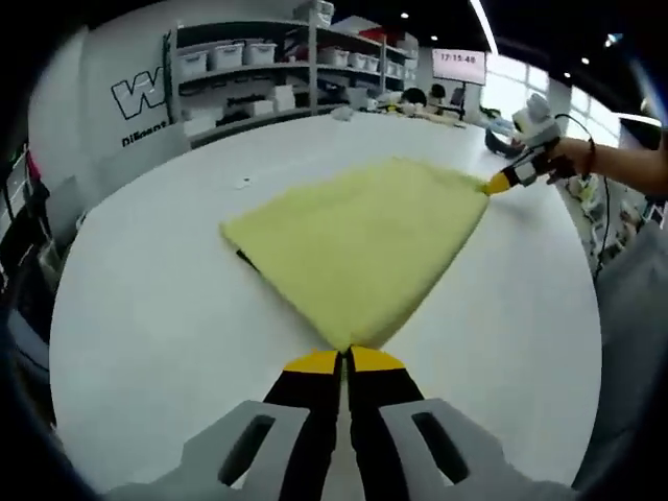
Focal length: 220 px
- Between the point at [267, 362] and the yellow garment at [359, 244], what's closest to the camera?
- the point at [267, 362]
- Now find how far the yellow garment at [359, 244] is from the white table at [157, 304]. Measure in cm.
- approximately 21.4 centimeters
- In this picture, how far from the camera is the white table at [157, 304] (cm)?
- approximately 16.1 centimeters
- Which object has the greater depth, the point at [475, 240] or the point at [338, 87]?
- the point at [338, 87]
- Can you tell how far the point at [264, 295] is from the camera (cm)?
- approximately 17.5 centimeters
